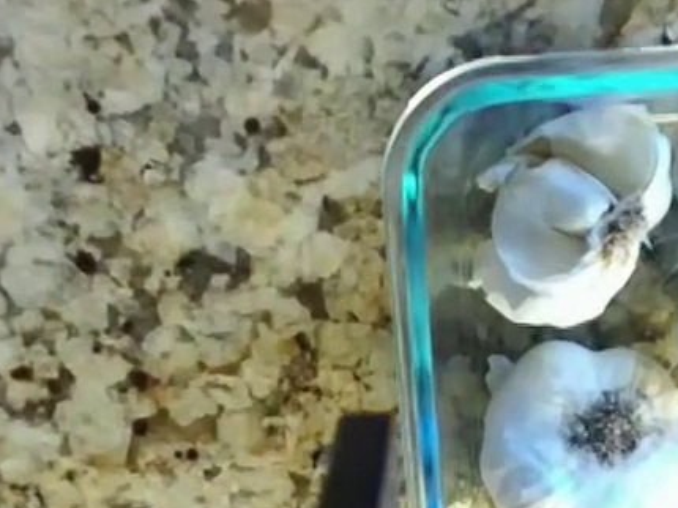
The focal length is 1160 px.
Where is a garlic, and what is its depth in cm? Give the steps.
Location: (579, 183)
Edge pixels: (569, 325), (580, 111)
Span in the image = √((580 - 569)² + (325 - 111)²) = 214 px
Real span ≈ 5.5 cm
Distance from the camera = focal length × real span / span in the image = 1160 × 5.5 / 214 = 29.8 cm
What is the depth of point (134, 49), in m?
0.306
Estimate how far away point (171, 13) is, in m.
0.303
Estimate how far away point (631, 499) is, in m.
0.307
